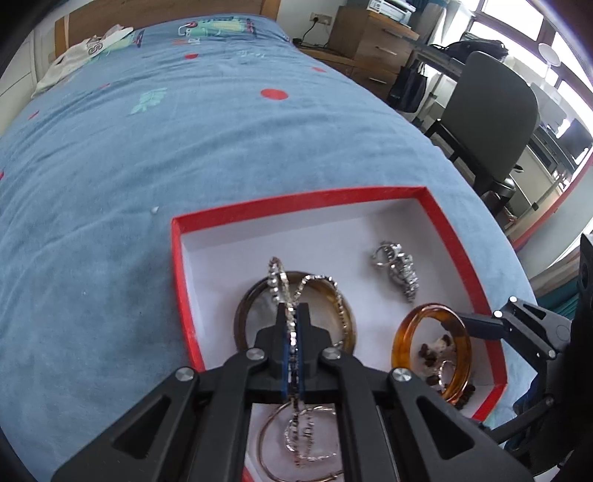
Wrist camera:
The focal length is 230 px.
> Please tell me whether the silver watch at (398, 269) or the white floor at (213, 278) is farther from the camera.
the silver watch
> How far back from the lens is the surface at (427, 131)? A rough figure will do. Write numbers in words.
eighty-five centimetres
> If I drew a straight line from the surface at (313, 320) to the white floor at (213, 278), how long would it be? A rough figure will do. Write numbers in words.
seven centimetres
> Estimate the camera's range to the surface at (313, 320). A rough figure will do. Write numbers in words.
fourteen centimetres
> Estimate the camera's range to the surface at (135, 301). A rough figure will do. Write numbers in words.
eleven centimetres
